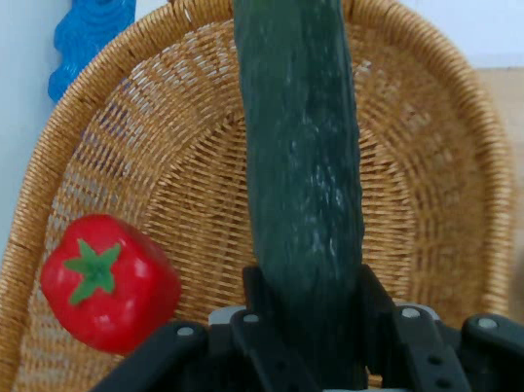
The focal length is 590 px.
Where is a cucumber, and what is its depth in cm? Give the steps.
Position in the image: (304, 189)
Edge pixels: (248, 197), (361, 188)
Apparent span = sqrt((361 - 248)^2 + (197 - 188)^2) = 113 px
True span: about 3.3 cm
Depth = focal length * true span / apparent span = 590 * 3.3 / 113 = 17.2 cm
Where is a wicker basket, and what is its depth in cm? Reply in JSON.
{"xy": [141, 143], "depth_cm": 38.9}
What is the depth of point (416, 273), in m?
0.31
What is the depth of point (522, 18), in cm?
33.2
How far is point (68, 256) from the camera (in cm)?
32.0
